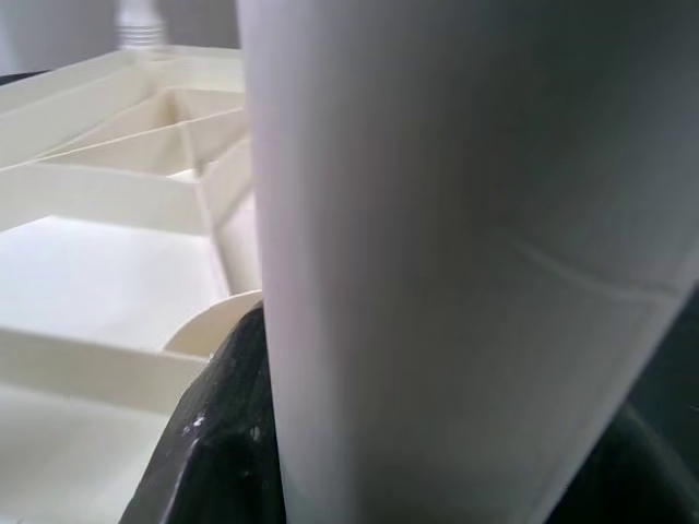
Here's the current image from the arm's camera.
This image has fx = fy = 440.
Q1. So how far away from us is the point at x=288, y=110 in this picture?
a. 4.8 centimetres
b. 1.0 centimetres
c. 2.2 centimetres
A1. a

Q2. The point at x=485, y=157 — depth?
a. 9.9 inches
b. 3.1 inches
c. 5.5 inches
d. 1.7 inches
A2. d

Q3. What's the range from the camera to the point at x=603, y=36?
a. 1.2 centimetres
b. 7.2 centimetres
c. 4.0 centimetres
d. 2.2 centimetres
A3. c

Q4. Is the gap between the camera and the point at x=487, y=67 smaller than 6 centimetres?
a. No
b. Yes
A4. b

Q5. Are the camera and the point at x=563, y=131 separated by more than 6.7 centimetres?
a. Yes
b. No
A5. b

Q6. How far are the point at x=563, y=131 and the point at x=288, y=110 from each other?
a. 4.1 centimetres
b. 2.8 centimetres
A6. b

